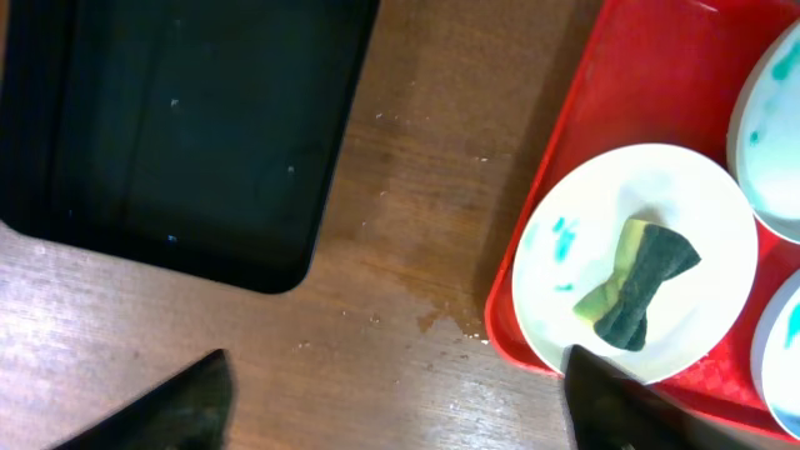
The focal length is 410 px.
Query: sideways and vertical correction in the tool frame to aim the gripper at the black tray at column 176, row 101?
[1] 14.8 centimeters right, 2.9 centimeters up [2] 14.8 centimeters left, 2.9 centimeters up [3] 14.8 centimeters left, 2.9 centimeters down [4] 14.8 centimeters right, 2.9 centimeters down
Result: [2] 14.8 centimeters left, 2.9 centimeters up
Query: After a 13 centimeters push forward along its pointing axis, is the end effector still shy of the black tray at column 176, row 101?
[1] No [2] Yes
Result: [2] Yes
